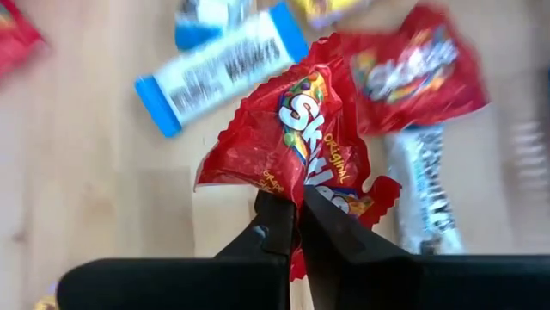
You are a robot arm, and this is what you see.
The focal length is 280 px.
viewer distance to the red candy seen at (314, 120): 0.097 metres
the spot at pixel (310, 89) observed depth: 0.097 metres
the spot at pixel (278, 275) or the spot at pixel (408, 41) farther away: the spot at pixel (408, 41)
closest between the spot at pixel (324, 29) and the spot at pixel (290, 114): the spot at pixel (290, 114)
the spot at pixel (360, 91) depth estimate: 0.148 metres
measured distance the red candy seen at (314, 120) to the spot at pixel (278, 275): 0.068 metres
